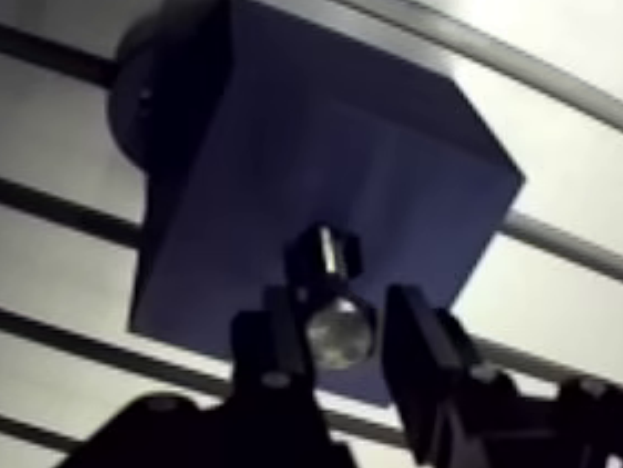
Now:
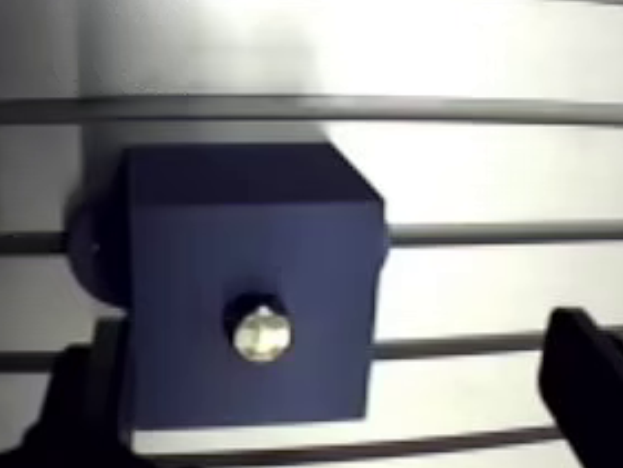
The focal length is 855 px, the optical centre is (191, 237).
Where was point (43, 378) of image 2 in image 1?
[19, 217]
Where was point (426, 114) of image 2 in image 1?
[557, 91]
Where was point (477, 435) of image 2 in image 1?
hidden
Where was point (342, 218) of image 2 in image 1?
[471, 177]
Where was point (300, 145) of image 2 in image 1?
[421, 69]
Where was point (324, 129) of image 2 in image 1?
[449, 62]
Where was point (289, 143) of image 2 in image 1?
[409, 61]
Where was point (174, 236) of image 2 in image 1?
[269, 119]
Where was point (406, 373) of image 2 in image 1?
hidden
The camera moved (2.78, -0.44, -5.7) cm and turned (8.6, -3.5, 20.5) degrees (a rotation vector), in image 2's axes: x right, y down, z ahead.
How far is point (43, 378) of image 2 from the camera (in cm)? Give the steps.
Same point in image 1: (19, 217)
Lens distortion: small
With the camera's turn undone = (19, 217) rotated by (-8.6, 3.5, -20.5) degrees = (97, 395)
Shift in x = 97 - 43 = 54 px
Pixels from centre = 97 - 191 = -94 px
Depth = (focal length * move right - pixels from centre * move ahead) / shift = (855 * 2.78 - (-94) * (-5.7)) / 54 = (2376.9 - 535.8) / 54 = 1841.1 / 54 = 34.1 cm
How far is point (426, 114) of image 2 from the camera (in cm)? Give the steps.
Same point in image 1: (557, 91)
Lens distortion: too large to triangulate
Depth by eye ≈ 31.3 cm
